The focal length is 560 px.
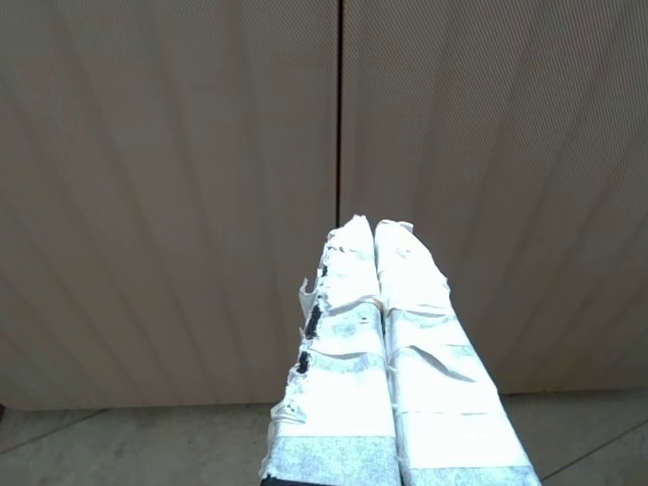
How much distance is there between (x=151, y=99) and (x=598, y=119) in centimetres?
27.5

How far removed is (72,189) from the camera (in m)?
0.389

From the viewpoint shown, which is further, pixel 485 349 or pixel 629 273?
pixel 485 349

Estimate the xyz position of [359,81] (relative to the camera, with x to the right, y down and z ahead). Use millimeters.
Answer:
(20, -92, 325)

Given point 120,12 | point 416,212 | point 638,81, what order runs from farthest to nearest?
1. point 416,212
2. point 638,81
3. point 120,12

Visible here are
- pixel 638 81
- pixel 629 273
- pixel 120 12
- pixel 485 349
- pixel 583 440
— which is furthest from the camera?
pixel 583 440

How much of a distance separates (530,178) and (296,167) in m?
0.165

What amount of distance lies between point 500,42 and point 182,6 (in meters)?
0.169

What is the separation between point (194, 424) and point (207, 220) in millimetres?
430

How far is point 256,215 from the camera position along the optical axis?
417 millimetres

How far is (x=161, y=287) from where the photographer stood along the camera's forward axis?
48.9cm

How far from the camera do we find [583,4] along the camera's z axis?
29.4 centimetres

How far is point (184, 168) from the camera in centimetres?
37.6

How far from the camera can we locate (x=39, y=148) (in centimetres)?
35.8

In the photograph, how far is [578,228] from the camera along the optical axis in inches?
17.49

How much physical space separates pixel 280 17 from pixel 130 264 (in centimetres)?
25.4

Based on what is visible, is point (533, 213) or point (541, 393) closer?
point (533, 213)

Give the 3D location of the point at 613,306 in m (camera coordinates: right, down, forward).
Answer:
(0.286, 0.063, 0.545)

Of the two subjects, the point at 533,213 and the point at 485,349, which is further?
the point at 485,349

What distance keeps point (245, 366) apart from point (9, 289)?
250 mm

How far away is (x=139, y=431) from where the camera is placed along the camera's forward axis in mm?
741

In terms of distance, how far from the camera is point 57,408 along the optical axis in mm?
709

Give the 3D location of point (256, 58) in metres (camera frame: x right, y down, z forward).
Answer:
(-0.037, -0.100, 0.312)
